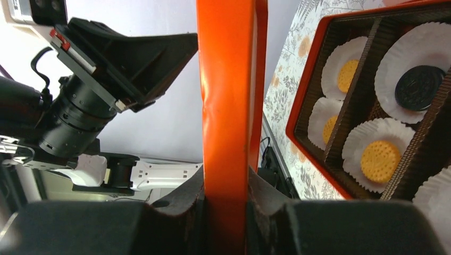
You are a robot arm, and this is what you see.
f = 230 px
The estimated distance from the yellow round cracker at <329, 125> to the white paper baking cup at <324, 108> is 3.2 centimetres.
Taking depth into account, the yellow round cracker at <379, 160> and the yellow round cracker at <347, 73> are 14.4 centimetres apart.
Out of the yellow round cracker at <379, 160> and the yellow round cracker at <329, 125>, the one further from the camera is the yellow round cracker at <329, 125>.
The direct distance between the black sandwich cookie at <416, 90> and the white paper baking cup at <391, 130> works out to 4.9 centimetres.
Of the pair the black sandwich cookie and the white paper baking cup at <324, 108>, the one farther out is the white paper baking cup.
